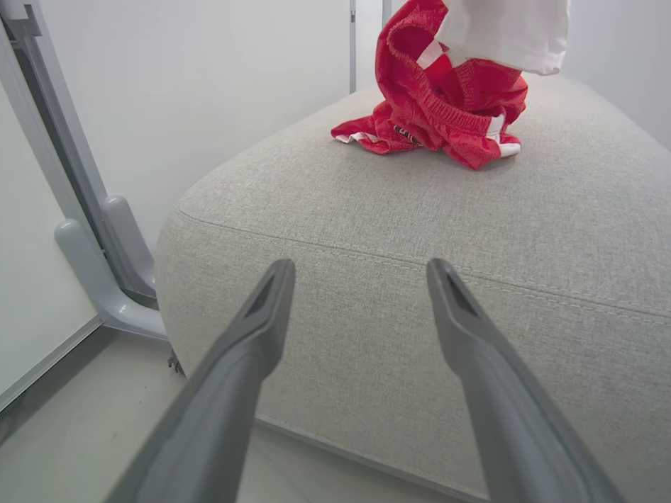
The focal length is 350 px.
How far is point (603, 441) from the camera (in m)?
0.222
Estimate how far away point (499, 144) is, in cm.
29.9
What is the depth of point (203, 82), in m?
0.667
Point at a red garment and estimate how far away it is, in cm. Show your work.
Pixel: (455, 96)
Edges: (376, 63), (506, 128)
Span in the image = √((506 − 376)² + (128 − 63)²) = 145 px
Real span ≈ 12.6 cm
Depth = focal length × real span / span in the image = 350 × 12.6 / 145 = 30.4 cm
